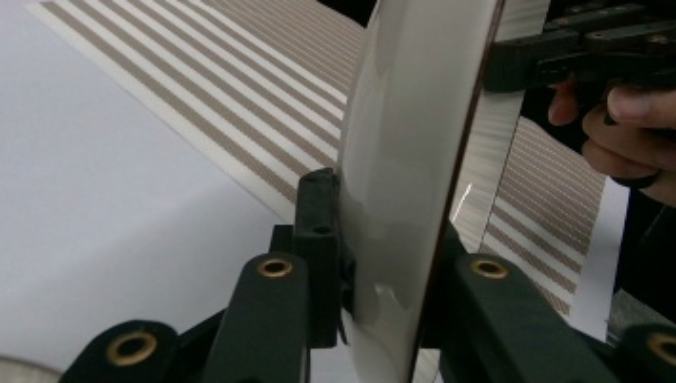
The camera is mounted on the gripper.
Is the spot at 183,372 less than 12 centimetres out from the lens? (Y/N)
Y
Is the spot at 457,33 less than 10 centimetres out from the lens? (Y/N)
Y
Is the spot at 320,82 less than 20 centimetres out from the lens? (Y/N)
N
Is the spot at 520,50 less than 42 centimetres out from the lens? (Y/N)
Y
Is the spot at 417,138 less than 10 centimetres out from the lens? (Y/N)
Y
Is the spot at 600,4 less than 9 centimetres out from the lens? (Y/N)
N
